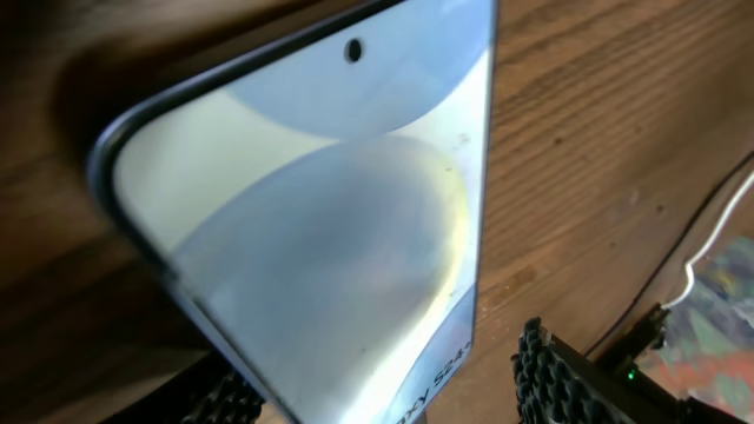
Question: distance from fingertips to the phone at [286, 177]? (in mm) Return JSON.
Answer: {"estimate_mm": 52}

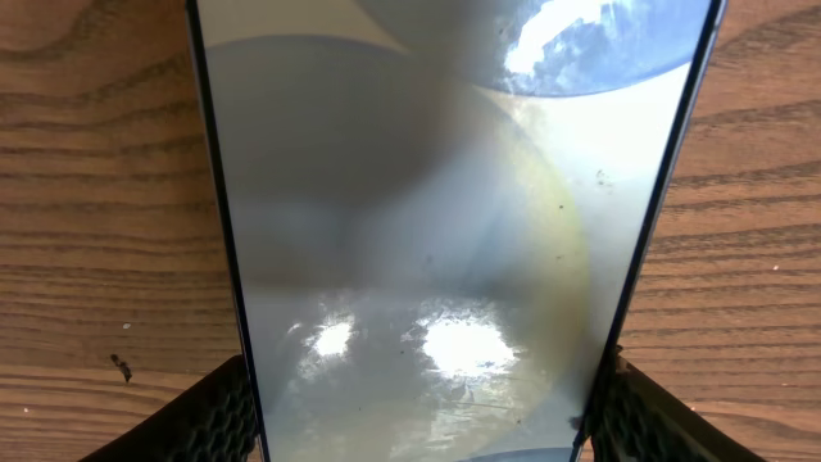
Question: distance from fingertips to the phone at [445, 134]? (in mm) Return JSON.
Answer: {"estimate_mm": 59}

